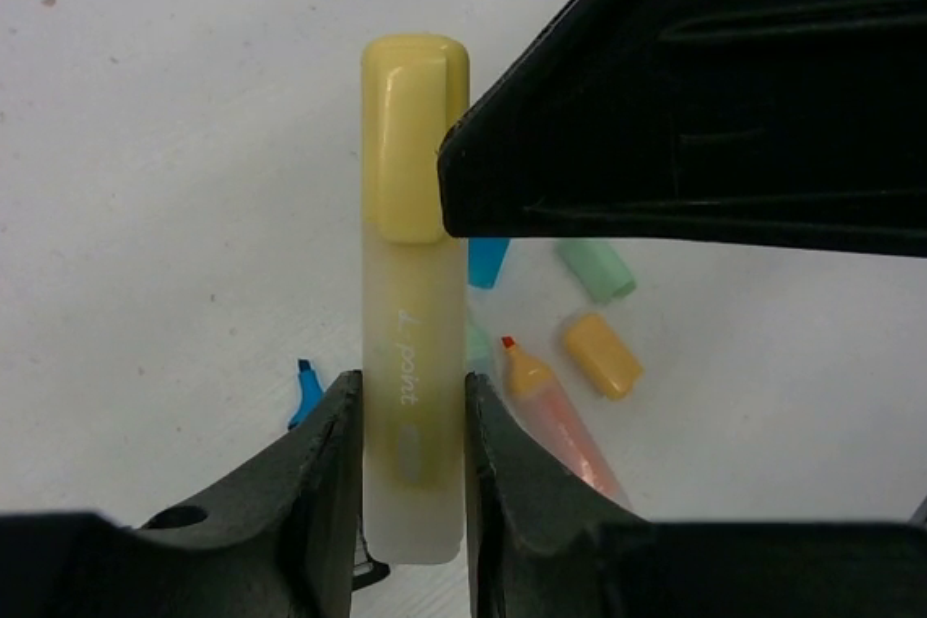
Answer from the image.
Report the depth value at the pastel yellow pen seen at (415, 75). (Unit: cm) About 12.8 centimeters
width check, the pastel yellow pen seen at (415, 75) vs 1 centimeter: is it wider Yes
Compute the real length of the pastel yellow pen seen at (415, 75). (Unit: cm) About 11.5 centimeters
